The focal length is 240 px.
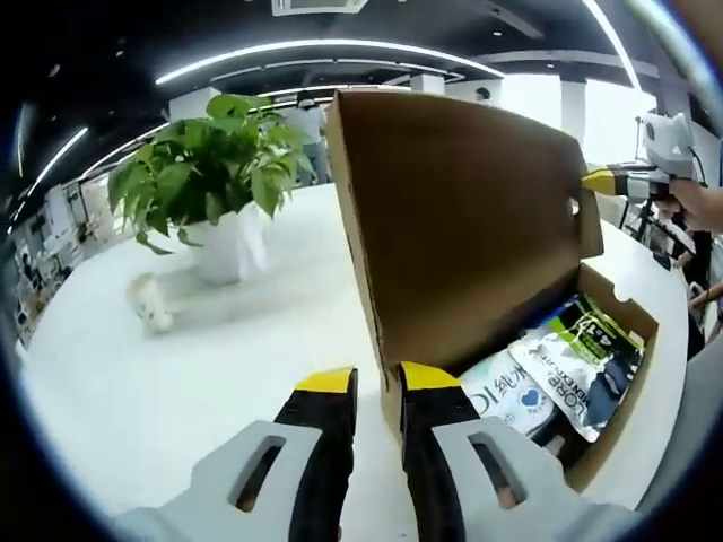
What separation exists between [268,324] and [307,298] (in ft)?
0.233

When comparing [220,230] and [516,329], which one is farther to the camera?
[220,230]

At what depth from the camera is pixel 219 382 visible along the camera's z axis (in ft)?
0.691

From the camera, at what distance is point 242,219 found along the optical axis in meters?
0.331

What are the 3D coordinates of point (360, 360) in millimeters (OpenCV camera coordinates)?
(-12, 108, 247)

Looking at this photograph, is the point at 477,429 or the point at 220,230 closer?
the point at 477,429

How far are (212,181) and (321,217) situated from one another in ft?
1.160

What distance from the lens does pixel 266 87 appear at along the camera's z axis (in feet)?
14.291

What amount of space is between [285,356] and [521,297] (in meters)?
0.256

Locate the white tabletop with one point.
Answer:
(170, 373)

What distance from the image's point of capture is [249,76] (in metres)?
3.477

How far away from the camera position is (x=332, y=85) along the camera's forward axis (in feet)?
16.904

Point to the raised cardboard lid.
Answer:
[458,215]

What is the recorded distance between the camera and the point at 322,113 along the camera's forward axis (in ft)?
7.302

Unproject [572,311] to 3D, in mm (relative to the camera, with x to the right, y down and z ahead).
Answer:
(221, 55, 192)

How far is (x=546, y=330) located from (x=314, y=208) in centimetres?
63.6

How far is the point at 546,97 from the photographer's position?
10.145 feet

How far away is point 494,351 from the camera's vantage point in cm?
19.1

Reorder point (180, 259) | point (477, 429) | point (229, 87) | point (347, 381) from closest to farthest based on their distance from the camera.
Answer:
point (477, 429) → point (347, 381) → point (180, 259) → point (229, 87)
